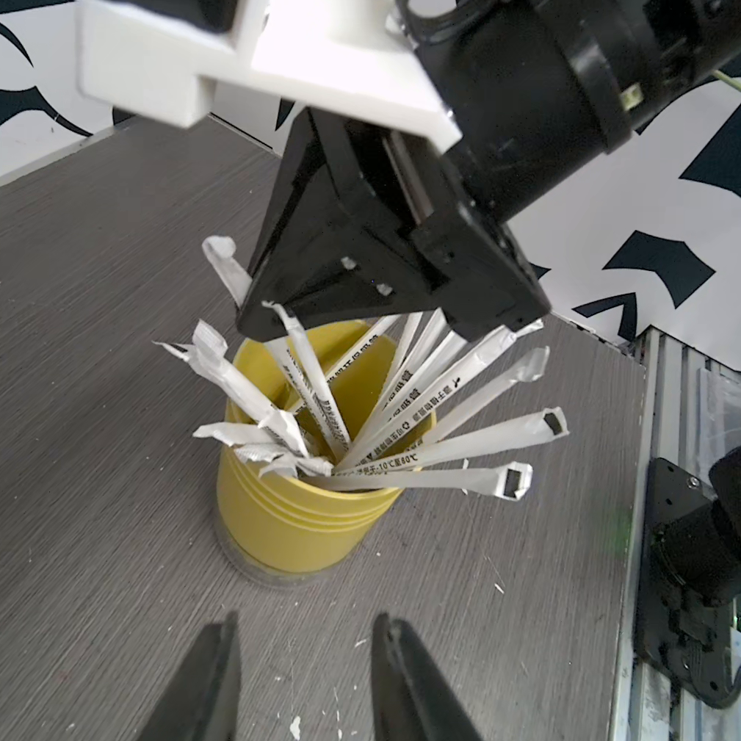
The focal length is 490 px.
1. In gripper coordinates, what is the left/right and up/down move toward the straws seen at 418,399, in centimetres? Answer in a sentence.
The alignment correction needed for the straws seen at 418,399 in the tool frame is 6.4 centimetres to the right and 4.1 centimetres down.
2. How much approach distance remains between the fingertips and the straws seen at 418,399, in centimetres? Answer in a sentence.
Only counting the approach direction, the straws seen at 418,399 is forward of the fingertip plane by 16.2 centimetres.
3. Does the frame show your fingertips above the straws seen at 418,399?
No.
